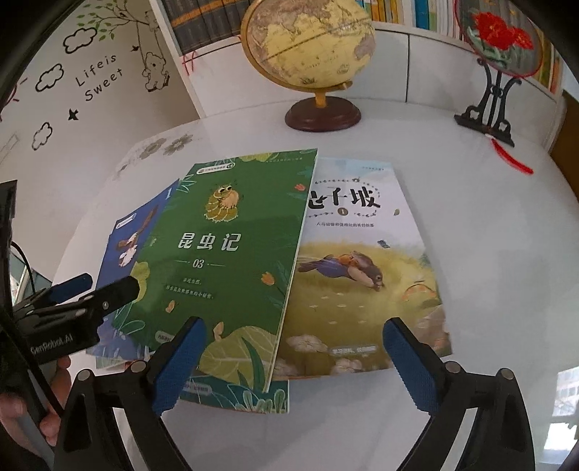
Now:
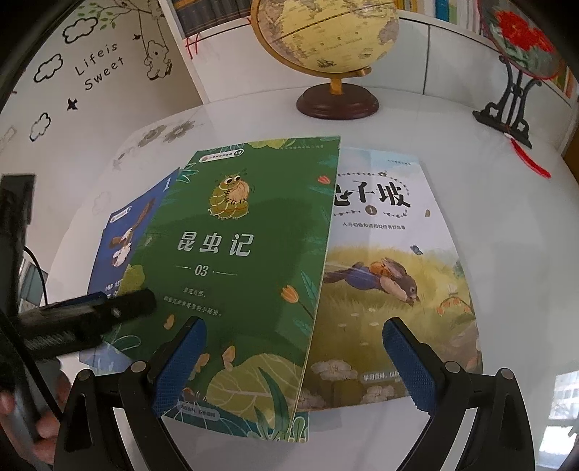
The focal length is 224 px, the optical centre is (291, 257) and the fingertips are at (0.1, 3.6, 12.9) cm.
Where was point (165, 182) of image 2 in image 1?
[167, 192]
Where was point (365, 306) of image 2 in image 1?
[334, 291]
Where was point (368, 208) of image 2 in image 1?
[340, 210]
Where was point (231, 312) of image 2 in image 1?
[221, 295]
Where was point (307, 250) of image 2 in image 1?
[283, 244]
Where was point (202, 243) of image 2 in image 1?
[199, 241]
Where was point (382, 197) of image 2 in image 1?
[354, 200]
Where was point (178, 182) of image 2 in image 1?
[179, 191]
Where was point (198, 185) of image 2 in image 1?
[195, 194]
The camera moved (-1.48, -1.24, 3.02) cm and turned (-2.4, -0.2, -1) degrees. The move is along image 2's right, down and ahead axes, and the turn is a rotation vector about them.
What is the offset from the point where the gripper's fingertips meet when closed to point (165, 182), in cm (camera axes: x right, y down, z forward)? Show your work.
Match in image 1: (167, 192)
Lens distortion: too large to triangulate
Depth by eye ≈ 22.1 cm
Right of the camera ≈ -14.7 cm
Down from the camera ≈ -8.7 cm
Offset = (right, down, depth) - fingertips = (-14.7, -8.7, 22.1) - (0.1, 3.6, 12.9) = (-14.8, -12.3, 9.2) cm
Is that point where the fingertips would close? no
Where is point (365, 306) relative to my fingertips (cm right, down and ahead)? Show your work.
Match in image 1: (334, 291)
Lens distortion: too large to triangulate
Depth by eye ≈ 13.4 cm
Right of the camera ≈ 4.6 cm
Down from the camera ≈ 3.1 cm
Offset = (right, down, depth) - fingertips = (4.6, 3.1, 13.4) - (0.1, 3.6, 12.9) = (4.5, -0.5, 0.5) cm
Is that point where the fingertips would close? maybe
